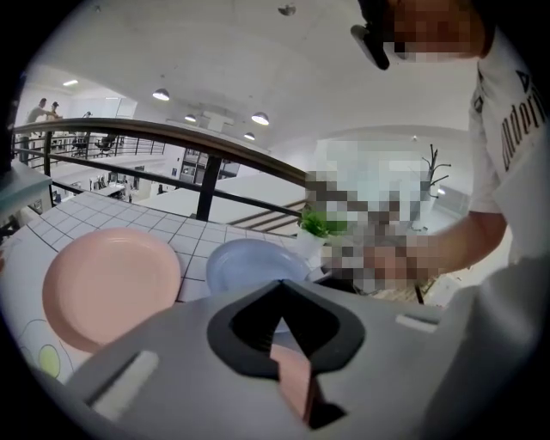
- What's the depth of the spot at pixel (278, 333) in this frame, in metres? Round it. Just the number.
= 0.17
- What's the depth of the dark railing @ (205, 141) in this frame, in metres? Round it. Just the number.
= 0.44
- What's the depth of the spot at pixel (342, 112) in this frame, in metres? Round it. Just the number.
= 1.92
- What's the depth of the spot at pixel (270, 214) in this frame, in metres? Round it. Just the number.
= 2.35
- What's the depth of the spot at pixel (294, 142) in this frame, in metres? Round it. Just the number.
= 3.77
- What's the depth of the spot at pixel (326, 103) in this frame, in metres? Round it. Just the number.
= 2.31
